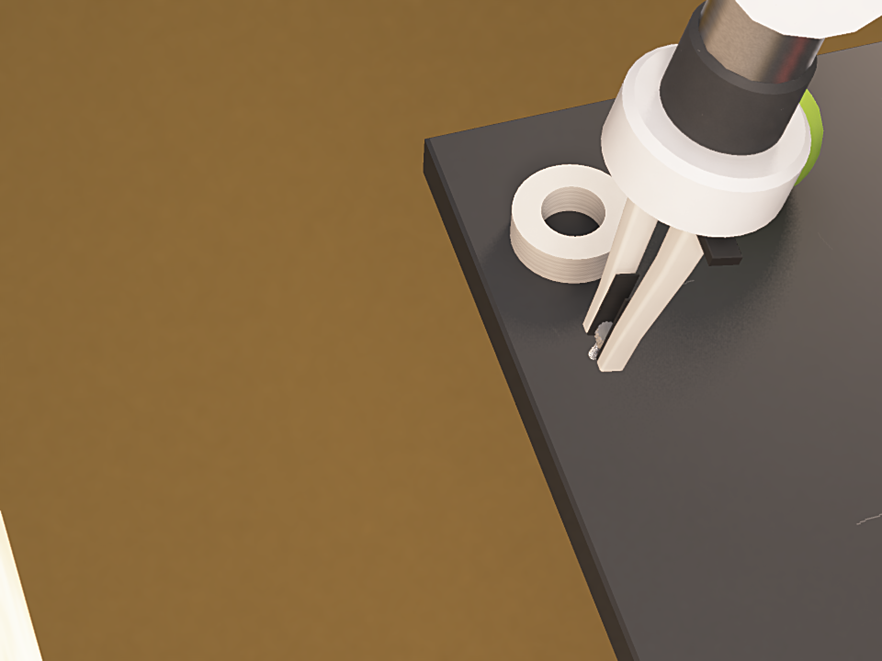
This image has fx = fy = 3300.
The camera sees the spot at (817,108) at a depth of 5.4 feet.
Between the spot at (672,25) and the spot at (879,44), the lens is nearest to the spot at (879,44).
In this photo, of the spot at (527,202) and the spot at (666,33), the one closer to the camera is the spot at (527,202).
